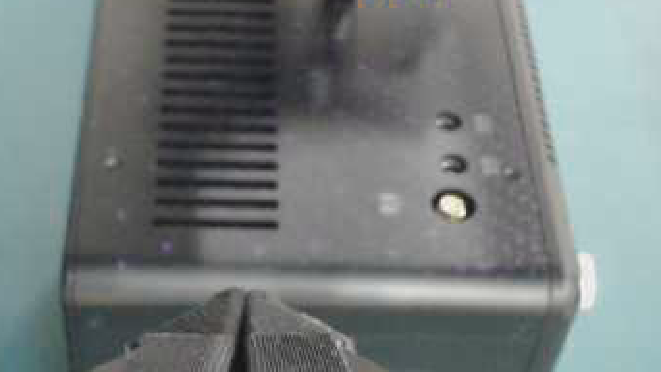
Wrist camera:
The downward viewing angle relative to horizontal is 47°.
